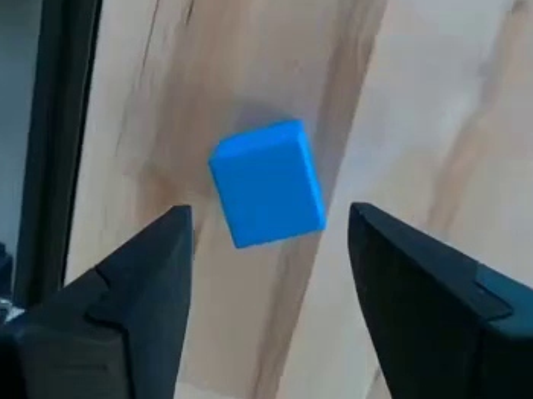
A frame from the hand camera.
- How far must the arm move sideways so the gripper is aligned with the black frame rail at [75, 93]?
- Left by 6.9 centimetres.
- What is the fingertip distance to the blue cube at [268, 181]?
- ~4.4 centimetres.
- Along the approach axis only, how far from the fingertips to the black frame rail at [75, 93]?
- ~8.5 centimetres.
